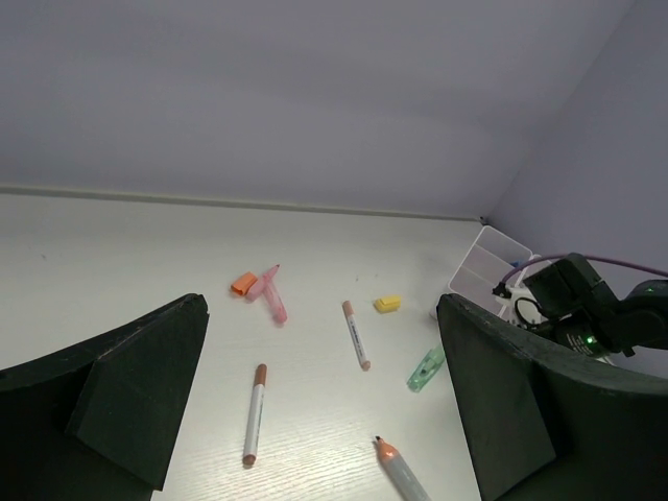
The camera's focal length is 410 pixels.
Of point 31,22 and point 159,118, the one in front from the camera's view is point 31,22.
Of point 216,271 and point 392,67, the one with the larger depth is point 392,67.
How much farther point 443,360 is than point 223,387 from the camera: 15 cm.
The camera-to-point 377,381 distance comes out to 56 cm.
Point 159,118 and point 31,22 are 18 cm apart.
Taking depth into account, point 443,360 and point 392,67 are 51 cm apart.
